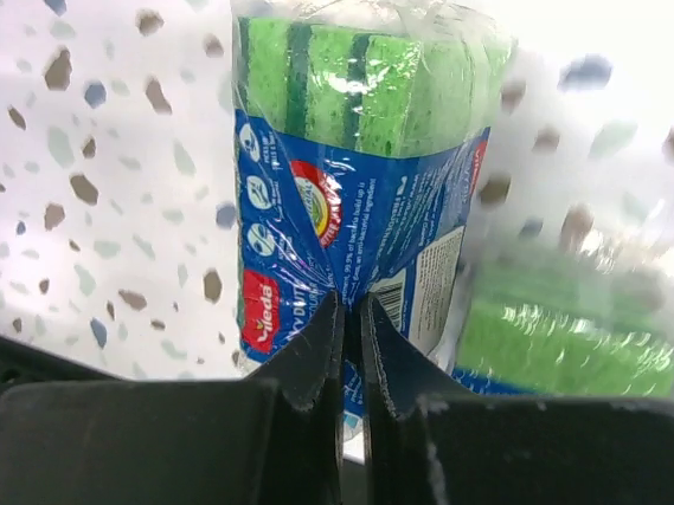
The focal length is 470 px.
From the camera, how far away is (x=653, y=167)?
0.187 meters

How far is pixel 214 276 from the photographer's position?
27.4cm

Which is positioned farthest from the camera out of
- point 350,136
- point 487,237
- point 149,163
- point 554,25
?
point 149,163

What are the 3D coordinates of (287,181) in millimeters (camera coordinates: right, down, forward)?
(-14, -20, 132)

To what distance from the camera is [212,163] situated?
9.89 inches

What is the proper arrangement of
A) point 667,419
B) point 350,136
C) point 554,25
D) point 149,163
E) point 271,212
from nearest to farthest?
point 667,419 → point 350,136 → point 271,212 → point 554,25 → point 149,163

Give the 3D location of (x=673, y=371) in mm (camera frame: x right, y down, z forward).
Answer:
(112, 40, 150)

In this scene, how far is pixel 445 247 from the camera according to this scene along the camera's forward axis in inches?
6.27

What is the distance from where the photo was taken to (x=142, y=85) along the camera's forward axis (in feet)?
0.818

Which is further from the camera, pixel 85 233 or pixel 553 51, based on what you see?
pixel 85 233

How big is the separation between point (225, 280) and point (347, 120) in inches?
7.05

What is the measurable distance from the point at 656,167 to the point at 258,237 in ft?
0.543

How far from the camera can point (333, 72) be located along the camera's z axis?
0.112 meters

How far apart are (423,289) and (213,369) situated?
18.8 cm

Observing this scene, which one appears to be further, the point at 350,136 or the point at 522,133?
the point at 522,133

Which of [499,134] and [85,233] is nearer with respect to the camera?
[499,134]

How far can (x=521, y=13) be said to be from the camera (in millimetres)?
185

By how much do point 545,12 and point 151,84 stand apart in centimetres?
19.4

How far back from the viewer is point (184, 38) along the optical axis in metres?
0.234

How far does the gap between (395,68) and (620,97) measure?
0.129 metres

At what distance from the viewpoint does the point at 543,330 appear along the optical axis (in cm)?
16.0

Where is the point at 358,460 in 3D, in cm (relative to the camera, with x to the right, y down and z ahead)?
(1.3, 12.7, 28.3)
